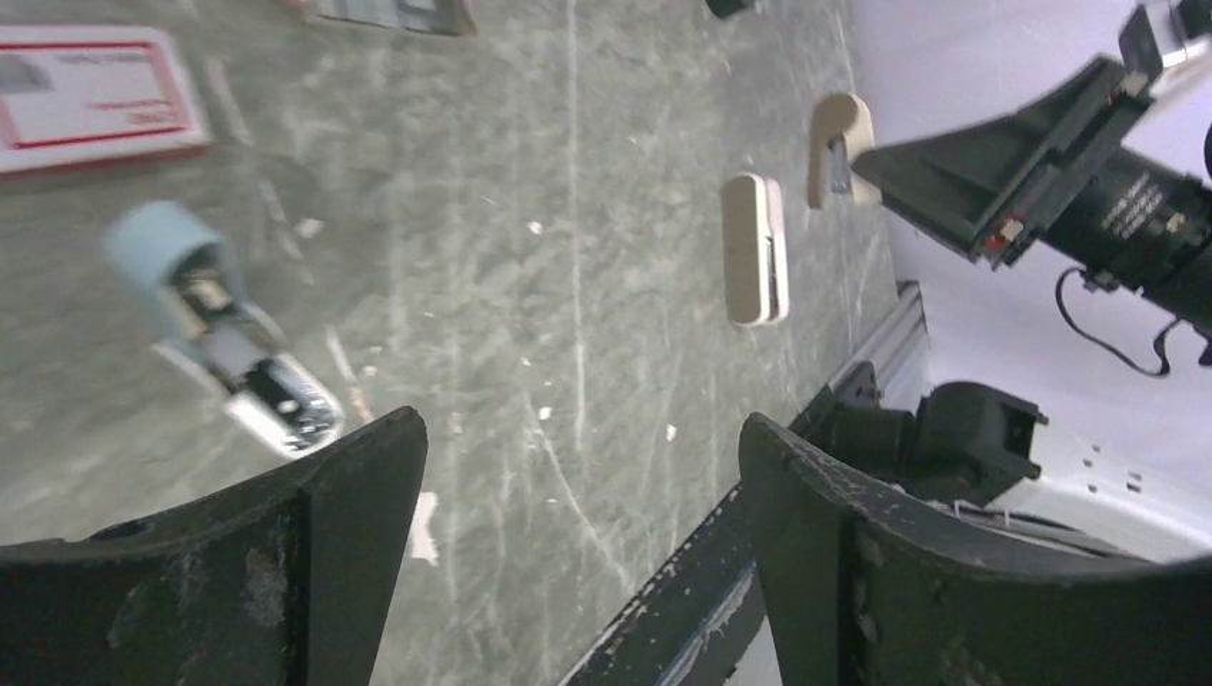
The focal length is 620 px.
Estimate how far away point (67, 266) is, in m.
0.184
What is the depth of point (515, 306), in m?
0.306
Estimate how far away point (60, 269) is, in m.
0.183
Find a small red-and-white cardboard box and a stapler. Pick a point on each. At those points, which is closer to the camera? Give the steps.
Small red-and-white cardboard box: at (99, 93), depth ≈ 17.7 cm
Stapler: at (751, 196), depth ≈ 42.0 cm
Depths: 17.7 < 42.0
Closer to the camera: small red-and-white cardboard box
